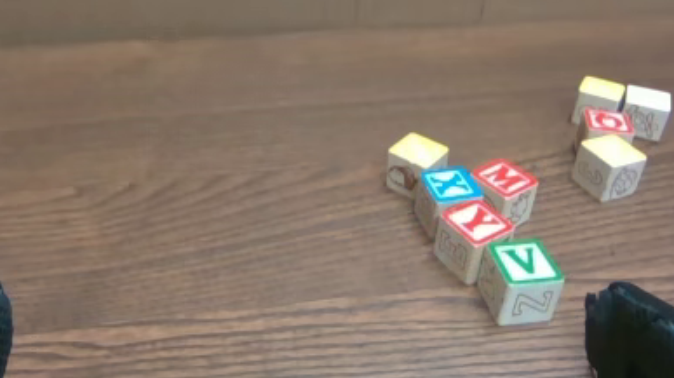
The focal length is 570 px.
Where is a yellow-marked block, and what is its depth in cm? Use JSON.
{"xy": [612, 161], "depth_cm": 36.2}
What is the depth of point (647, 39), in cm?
60.4
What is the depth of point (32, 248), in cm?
33.9
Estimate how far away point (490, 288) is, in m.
0.294
